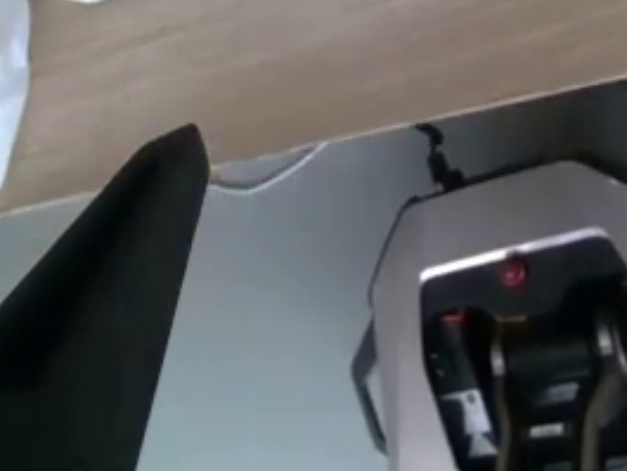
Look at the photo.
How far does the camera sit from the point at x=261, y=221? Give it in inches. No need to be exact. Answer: 54 in
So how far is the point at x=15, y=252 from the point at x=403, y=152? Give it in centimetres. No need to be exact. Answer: 93 cm
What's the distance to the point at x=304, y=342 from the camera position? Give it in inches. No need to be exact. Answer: 54 in
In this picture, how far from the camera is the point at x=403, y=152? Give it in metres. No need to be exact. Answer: 1.18 m
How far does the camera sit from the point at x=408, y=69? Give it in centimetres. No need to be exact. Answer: 41 cm
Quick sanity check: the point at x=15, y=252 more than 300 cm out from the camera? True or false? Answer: False
